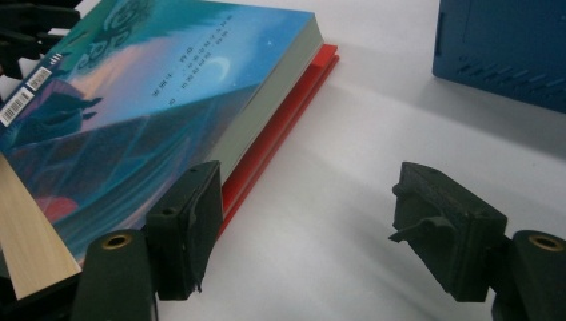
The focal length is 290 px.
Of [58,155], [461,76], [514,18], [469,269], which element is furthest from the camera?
[58,155]

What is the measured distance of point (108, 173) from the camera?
15.6 centimetres

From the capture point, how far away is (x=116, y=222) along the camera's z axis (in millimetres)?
138

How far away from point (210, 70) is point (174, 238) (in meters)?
0.12

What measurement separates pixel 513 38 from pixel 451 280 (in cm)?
10.7

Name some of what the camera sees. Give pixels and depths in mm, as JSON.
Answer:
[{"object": "teal book", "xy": [167, 86], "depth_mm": 171}]

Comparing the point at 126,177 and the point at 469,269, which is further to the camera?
the point at 126,177

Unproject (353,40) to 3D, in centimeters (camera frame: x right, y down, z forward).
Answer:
(4.8, -8.2, 19.7)

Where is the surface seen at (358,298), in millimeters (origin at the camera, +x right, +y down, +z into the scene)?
(34, 61, 128)

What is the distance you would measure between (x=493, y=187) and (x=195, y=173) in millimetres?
126

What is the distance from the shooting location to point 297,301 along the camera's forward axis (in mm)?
136

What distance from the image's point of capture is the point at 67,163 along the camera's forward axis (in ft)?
0.57

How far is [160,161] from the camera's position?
5.72 inches

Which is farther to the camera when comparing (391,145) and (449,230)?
(391,145)

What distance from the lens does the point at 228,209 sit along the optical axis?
16.3 cm

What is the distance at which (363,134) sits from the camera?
0.16m

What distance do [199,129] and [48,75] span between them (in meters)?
0.19

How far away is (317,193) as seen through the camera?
0.16m
